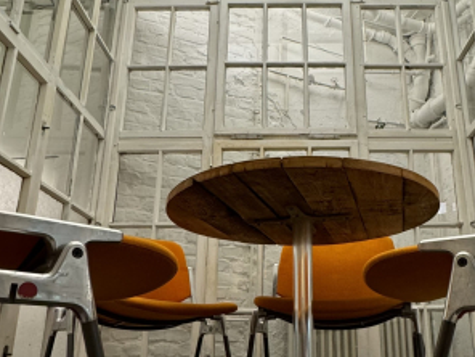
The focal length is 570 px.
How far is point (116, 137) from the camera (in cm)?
276.4
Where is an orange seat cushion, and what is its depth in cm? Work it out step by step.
Pixel: (164, 309)
Edge pixels: (100, 309), (235, 311)
Apparent size = √((235 - 100)² + (311 - 309)²) = 135 px
Real size ≈ 39.1 cm
Depth = focal length × real size / apparent size = 570 × 39.1 / 135 = 165.1 cm
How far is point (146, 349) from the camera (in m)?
2.439
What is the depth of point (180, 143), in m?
2.767
